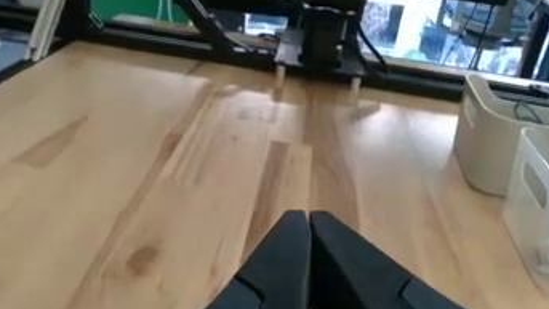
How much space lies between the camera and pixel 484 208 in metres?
0.481

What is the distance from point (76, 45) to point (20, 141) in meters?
0.310

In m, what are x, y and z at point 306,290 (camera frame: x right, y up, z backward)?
(0.004, -0.019, -0.073)

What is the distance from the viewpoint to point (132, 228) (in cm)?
38.0

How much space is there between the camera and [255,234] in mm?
394

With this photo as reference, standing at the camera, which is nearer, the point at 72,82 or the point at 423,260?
the point at 423,260

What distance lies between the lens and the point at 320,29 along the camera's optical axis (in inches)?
28.34

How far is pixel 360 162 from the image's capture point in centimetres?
52.7

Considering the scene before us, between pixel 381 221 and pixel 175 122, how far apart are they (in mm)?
244

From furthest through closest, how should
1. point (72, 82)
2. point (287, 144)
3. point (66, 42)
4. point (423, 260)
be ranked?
point (66, 42) > point (72, 82) > point (287, 144) > point (423, 260)

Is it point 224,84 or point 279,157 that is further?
point 224,84

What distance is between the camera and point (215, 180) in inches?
18.03

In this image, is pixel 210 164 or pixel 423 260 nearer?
pixel 423 260

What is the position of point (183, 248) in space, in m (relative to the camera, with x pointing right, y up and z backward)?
(-0.064, -0.066, -0.366)

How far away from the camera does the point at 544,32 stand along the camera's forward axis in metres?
2.486

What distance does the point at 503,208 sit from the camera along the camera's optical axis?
471 mm

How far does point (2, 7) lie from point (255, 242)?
64.9 cm

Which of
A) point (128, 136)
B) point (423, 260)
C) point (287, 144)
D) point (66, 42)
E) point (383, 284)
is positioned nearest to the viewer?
point (383, 284)

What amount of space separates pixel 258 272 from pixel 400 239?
14.18 inches

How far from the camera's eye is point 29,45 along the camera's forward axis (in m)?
0.658

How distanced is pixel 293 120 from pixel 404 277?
0.528 meters

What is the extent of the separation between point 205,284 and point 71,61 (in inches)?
17.75

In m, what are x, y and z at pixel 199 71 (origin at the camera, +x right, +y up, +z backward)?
(-0.102, 0.113, -0.702)
